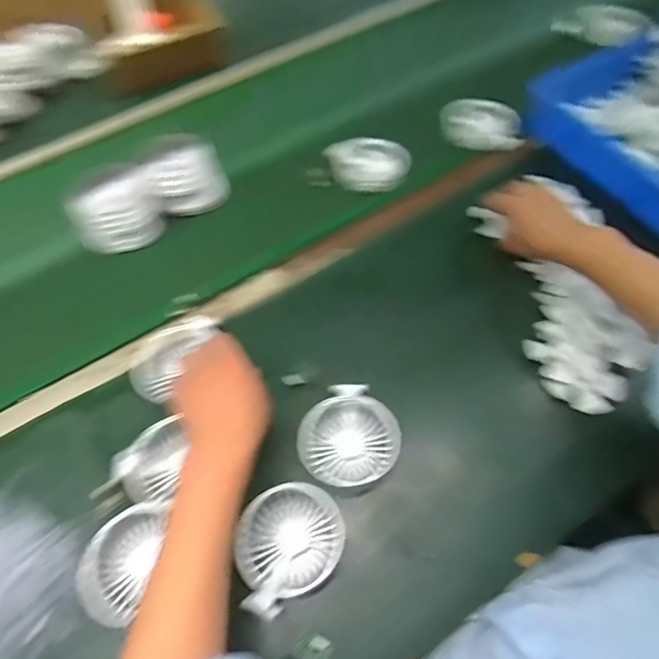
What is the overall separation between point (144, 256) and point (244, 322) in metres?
0.299

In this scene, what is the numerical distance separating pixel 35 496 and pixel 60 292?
14.55 inches

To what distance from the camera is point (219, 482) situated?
0.361 m

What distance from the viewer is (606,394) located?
49.3 centimetres

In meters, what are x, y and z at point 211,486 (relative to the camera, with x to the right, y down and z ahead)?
(-0.092, 0.122, 0.357)

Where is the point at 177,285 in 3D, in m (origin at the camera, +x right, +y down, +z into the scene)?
(-0.257, -0.075, 0.779)

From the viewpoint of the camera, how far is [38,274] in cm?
70.8

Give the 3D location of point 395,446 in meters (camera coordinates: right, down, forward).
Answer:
(0.067, 0.120, 0.467)

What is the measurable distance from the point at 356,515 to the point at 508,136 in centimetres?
56.5

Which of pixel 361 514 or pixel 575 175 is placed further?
pixel 575 175

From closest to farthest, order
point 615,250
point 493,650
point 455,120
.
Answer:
point 493,650 < point 615,250 < point 455,120

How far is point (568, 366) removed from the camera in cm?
50.2

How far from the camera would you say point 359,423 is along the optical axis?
19.14 inches

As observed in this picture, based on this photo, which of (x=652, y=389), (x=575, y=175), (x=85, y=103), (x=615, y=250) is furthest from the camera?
(x=85, y=103)

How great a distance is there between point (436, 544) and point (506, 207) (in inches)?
15.91

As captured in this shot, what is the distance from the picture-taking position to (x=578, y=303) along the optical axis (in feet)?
1.780

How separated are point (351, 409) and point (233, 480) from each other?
167mm

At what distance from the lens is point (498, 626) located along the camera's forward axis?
31.1 centimetres

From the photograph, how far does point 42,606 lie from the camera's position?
421 mm

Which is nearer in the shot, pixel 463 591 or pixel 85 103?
pixel 463 591

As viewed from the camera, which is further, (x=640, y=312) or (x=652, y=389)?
(x=640, y=312)

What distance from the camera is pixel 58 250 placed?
2.368ft

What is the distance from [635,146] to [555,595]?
2.378 ft
